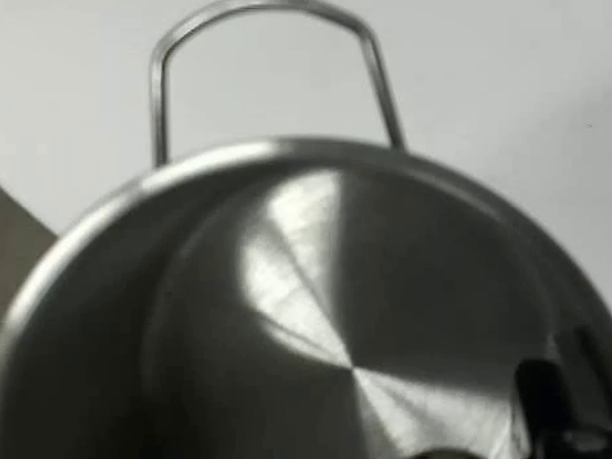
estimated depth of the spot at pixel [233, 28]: 46.6 centimetres.
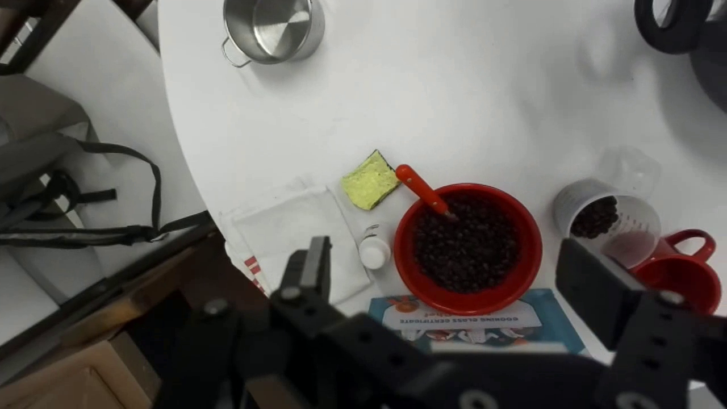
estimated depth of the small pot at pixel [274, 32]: 49.7 centimetres.
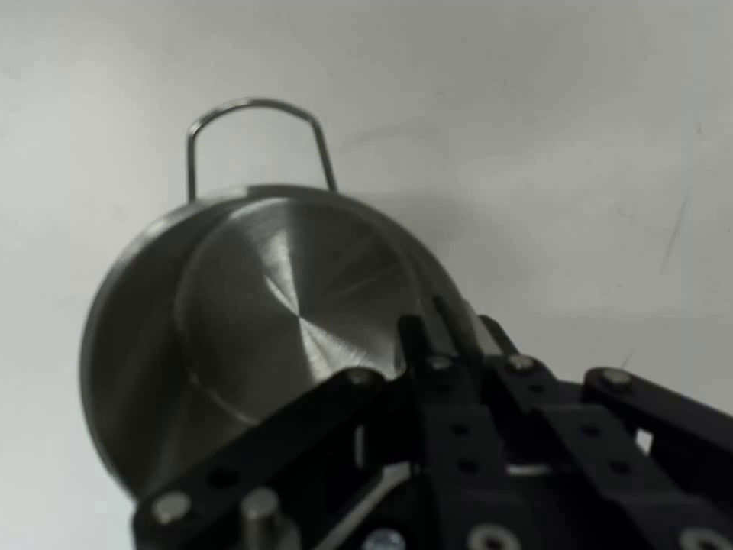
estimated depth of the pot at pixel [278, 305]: 19.6 centimetres.
